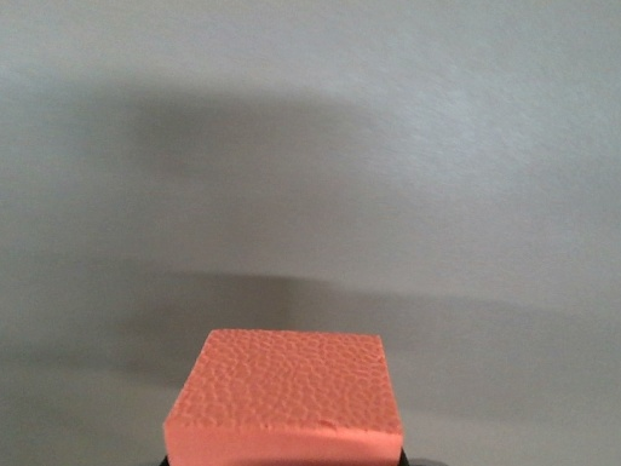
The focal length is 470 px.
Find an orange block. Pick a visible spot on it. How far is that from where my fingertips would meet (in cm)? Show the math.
Where the fingertips would meet: pixel (291, 433), depth: about 16.4 cm
Orange block: pixel (283, 431), depth: about 11.3 cm
Forward = object depth - fingertip depth = 11.3 - 16.4 = -5.1 cm
Right of the fingertips: about 0.1 cm
Down from the fingertips: about -1.9 cm
Distance = sqrt(forward^2 + right^2 + down^2) = sqrt((-5.1)^2 + 0.1^2 + (-1.9)^2) = 5.4 cm
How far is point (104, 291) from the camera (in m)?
0.238
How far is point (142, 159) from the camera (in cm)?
21.9
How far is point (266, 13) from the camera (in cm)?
20.1
